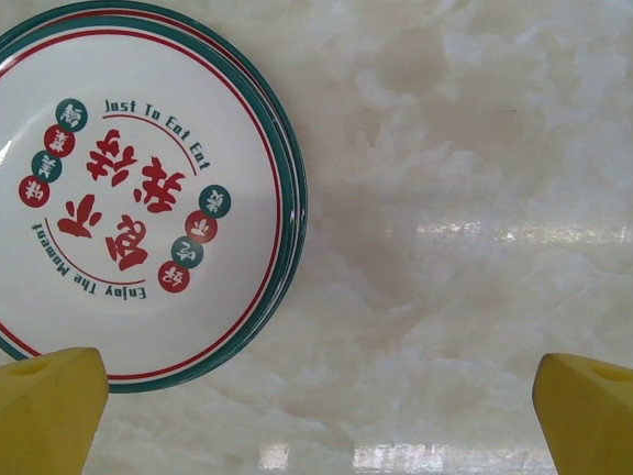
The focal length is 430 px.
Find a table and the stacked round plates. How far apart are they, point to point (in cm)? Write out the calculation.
Table: pixel (477, 167), depth ≈ 23.4 cm
Stacked round plates: pixel (126, 190), depth ≈ 21.7 cm
Offset in the image plane ≈ 18.3 cm
Depth offset = 23.4 − 21.7 = 1.7 cm
Straight-line distance = √(offset in the image plane² + depth offset²) = √(18.3² + 1.7²) = 18.4 cm
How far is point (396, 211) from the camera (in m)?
0.239
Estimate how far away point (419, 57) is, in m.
0.231
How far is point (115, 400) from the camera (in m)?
0.260
